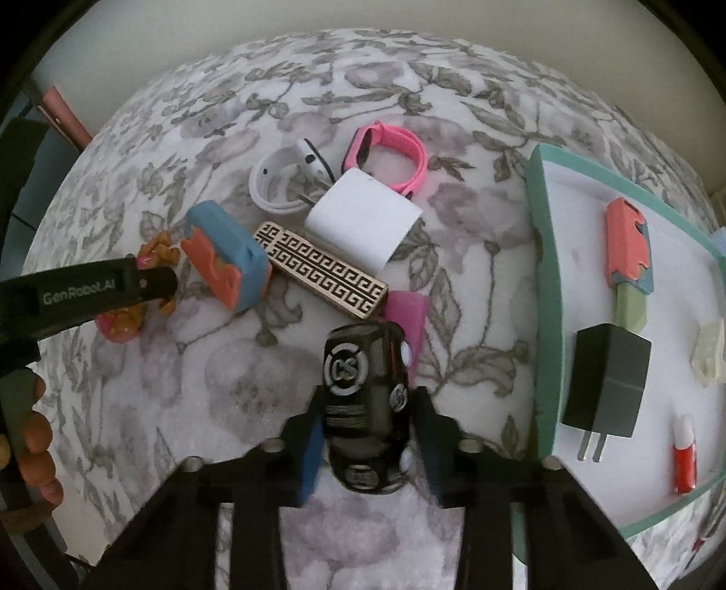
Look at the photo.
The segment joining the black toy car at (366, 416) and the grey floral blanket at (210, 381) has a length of 9.8 centimetres.
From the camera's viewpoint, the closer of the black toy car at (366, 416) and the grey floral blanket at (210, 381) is the black toy car.
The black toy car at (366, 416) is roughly 3.1 centimetres across.
